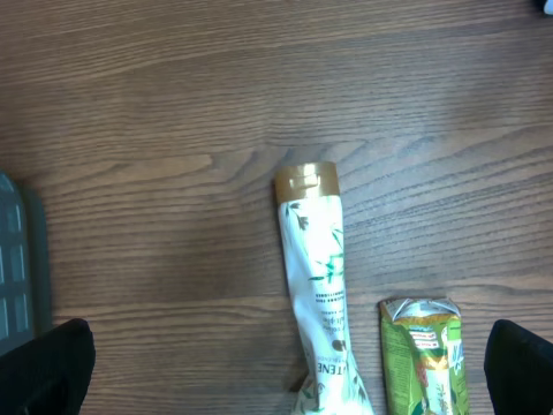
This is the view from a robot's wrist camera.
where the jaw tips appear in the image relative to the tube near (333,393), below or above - above
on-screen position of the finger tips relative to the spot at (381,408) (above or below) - above
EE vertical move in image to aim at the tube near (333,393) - down
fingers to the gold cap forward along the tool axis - 17.9 cm
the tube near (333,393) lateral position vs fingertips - right by 3.5 cm
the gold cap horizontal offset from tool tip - right by 1.9 cm
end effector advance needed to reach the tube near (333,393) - 9.8 cm
